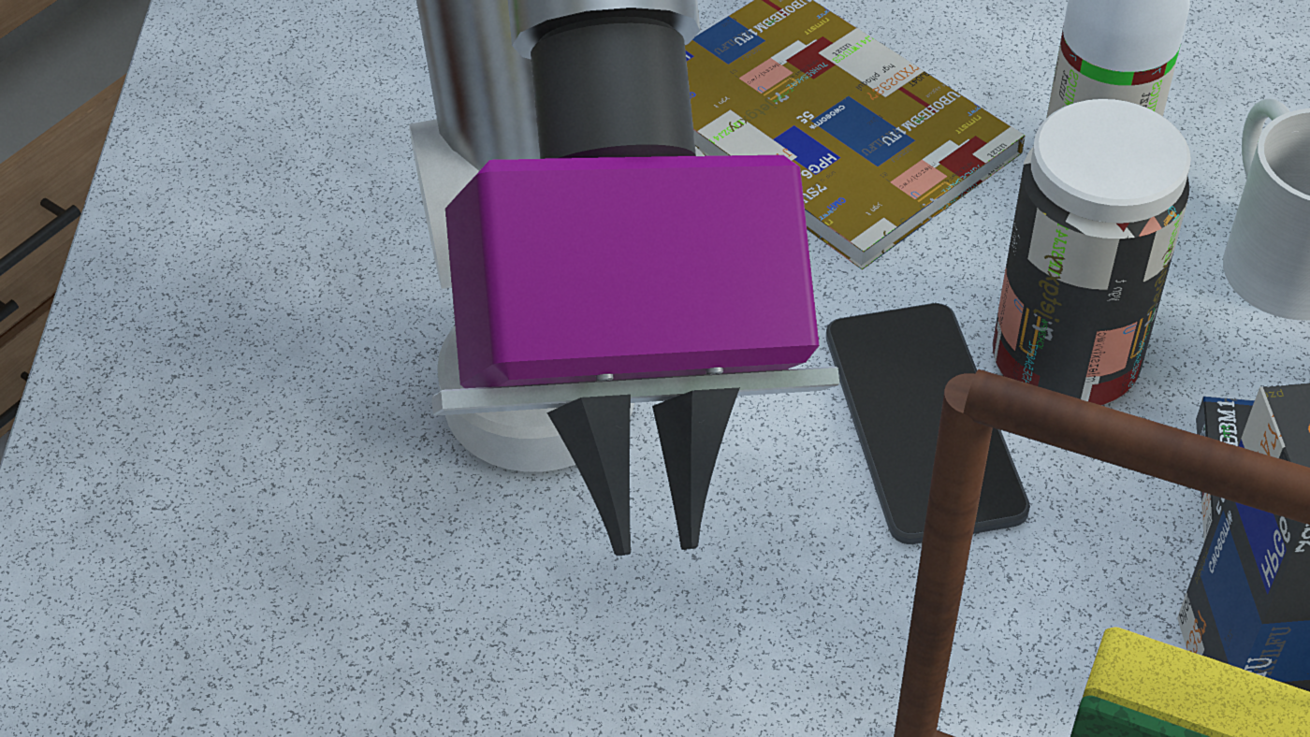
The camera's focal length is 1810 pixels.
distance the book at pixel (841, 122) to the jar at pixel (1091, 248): 25.0 cm
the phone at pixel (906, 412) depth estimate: 91.6 cm
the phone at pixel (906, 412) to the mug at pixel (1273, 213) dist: 21.2 cm
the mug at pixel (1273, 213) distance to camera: 91.8 cm
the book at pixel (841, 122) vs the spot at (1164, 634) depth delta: 20.8 cm
